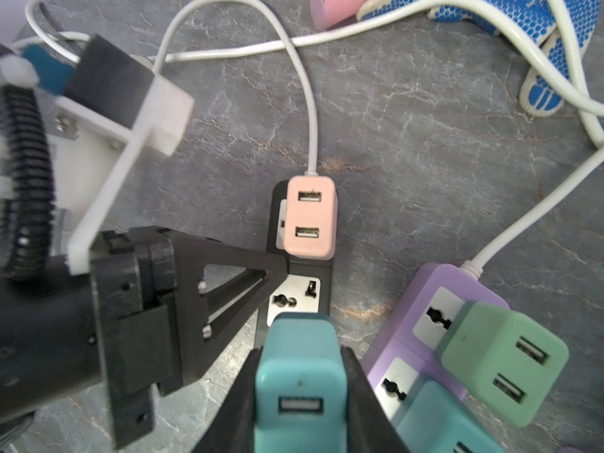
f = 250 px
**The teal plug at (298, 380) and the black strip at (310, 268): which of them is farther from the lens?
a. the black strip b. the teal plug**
a.

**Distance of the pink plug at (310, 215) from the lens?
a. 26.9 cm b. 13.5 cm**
b.

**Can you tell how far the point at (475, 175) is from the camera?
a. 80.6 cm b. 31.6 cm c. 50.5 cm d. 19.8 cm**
d.

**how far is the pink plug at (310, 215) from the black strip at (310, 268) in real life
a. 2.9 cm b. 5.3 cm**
b.

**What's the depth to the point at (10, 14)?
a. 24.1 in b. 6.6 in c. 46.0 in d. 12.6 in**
d.

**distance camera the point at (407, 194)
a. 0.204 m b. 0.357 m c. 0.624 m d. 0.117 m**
a.

